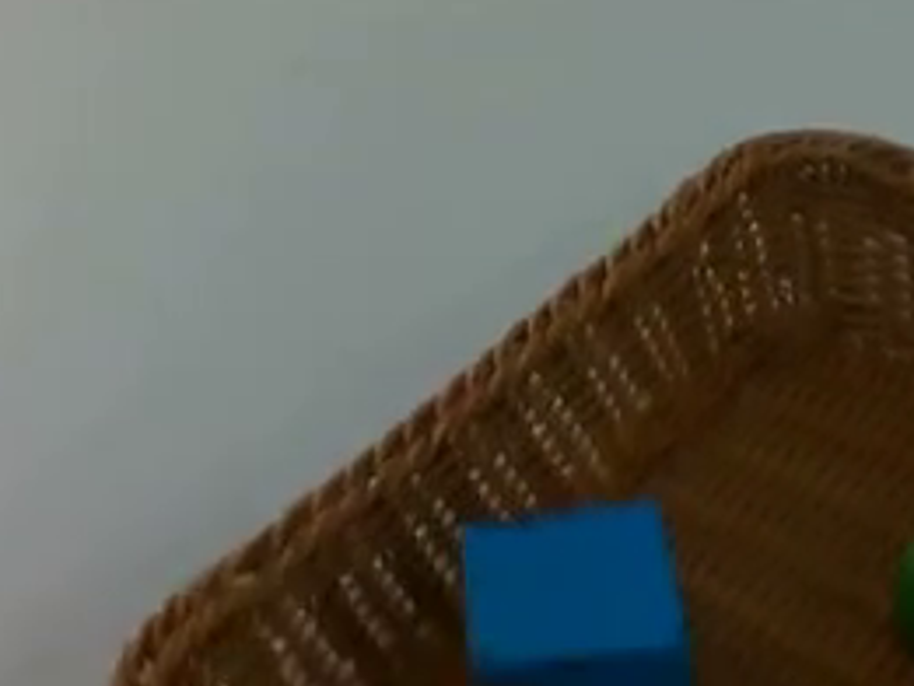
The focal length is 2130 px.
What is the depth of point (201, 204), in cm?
75.4
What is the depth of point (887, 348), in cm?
64.6
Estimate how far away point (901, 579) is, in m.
0.54
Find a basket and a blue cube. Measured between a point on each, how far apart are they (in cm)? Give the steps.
Basket: pixel (859, 337), depth ~ 65.0 cm
Blue cube: pixel (572, 593), depth ~ 49.9 cm
Difference in the image plane ~ 10.6 cm
Depth difference = 65.0 - 49.9 = 15.1 cm
Straight-line distance = sqrt(difference in the image plane**2 + depth difference**2) = sqrt(10.6**2 + 15.1**2) = 18.4 cm
